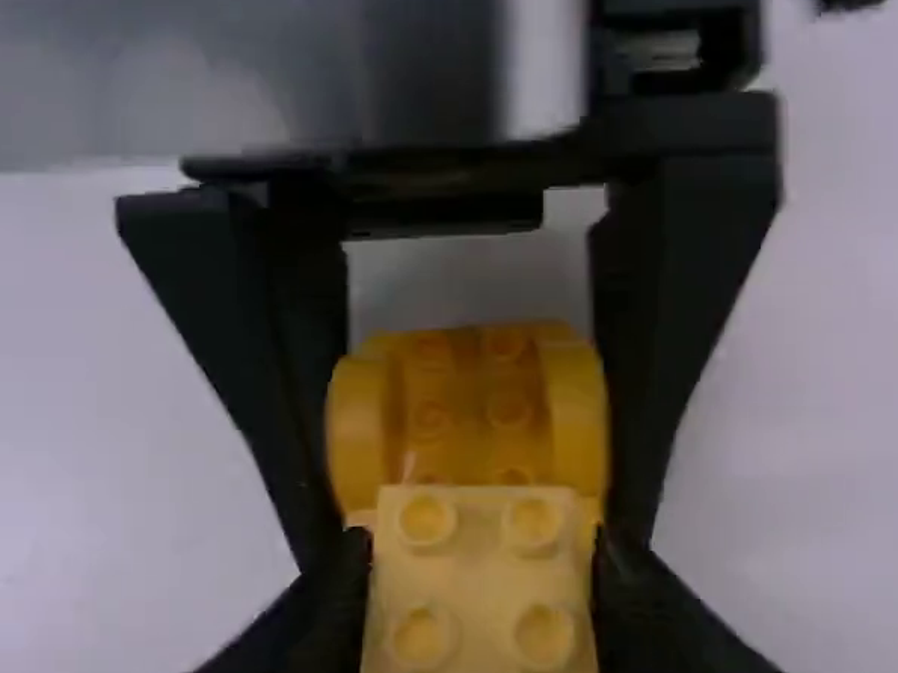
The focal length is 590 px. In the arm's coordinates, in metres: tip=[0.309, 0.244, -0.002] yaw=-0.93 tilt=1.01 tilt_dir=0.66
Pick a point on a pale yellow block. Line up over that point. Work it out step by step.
Pale yellow block: pixel (479, 575)
Where the gripper would land: (489, 557)
Offset right in the image ≈ -0.002 m
Offset up in the image ≈ -0.004 m
Image right, in the arm's axes = (cos(yaw), sin(yaw)) = (cos(-0.93), sin(-0.93)) = (0.598, -0.802)
Image up, in the arm's axes = (-sin(yaw), cos(yaw)) = (0.802, 0.598)
Move = offset right × image right + offset up × image up = -0.002 × (0.598, -0.802) + (-0.004) × (0.802, 0.598) = (-0.004, -0.001) m
Target = tip + move = (0.309, 0.244) + (-0.004, -0.001) = (0.305, 0.243) m
Length of the move = √((-0.004)² + (-0.001)²) = 0.004 m
Lined up before moving (within 0.02 m)? 0.004 < 0.02, so yes
